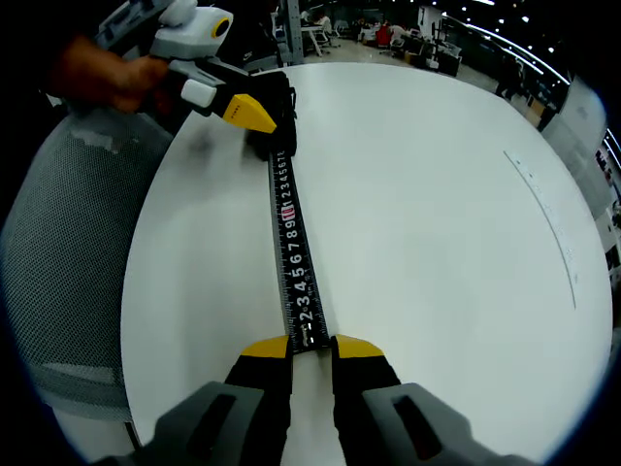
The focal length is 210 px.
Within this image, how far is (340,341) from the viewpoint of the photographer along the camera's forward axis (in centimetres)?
9.8

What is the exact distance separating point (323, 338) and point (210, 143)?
28.6 centimetres

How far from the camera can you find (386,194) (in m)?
0.181

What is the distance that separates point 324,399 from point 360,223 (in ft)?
0.453

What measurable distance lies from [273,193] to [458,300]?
183 mm

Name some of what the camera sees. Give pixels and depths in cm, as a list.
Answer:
- dark numbered steel blade [291,243]: 14.9 cm

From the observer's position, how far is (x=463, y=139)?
0.230 m

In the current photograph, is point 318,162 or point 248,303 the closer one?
point 248,303

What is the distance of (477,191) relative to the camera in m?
0.181

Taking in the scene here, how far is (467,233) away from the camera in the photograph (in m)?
0.157

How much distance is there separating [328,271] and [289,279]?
31mm

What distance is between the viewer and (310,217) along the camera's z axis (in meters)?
0.173

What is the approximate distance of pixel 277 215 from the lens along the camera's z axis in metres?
0.163

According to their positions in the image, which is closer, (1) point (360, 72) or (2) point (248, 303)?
(2) point (248, 303)

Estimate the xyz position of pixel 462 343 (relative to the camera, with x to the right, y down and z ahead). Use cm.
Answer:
(11.5, 8.0, 11.4)

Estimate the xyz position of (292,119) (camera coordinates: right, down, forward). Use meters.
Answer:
(-0.022, -0.120, 0.179)

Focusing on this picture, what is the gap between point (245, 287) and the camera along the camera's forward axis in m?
0.147

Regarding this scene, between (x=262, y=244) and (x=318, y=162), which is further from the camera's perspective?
(x=318, y=162)
